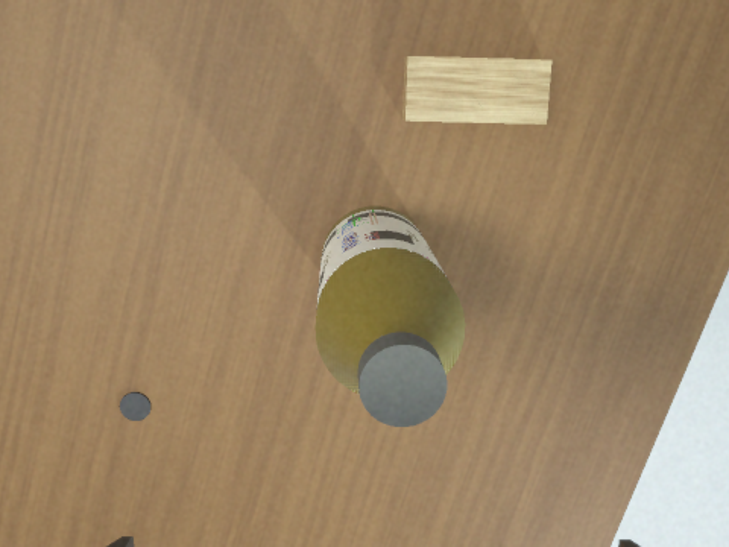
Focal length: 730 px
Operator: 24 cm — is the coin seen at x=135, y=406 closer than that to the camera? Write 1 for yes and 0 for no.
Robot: 0
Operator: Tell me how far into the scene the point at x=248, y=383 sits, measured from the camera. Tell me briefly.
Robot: The point at x=248, y=383 sits 44.9 cm from the camera.
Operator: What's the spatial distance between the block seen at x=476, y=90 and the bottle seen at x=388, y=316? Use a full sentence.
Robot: Measured in 3D, the distance from the block seen at x=476, y=90 to the bottle seen at x=388, y=316 is 17.9 cm.
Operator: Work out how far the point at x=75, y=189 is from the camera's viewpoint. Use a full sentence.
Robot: From the lens, the point at x=75, y=189 is about 41.6 cm away.
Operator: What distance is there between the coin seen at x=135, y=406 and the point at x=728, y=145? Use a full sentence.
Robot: The real-world distance between the coin seen at x=135, y=406 and the point at x=728, y=145 is approximately 38.8 cm.
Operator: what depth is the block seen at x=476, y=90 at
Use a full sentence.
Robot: Seen from the camera, the block seen at x=476, y=90 lies at a depth of 39.4 cm.
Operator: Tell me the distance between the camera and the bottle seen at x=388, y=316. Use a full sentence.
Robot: The bottle seen at x=388, y=316 is at a depth of 26.8 cm.
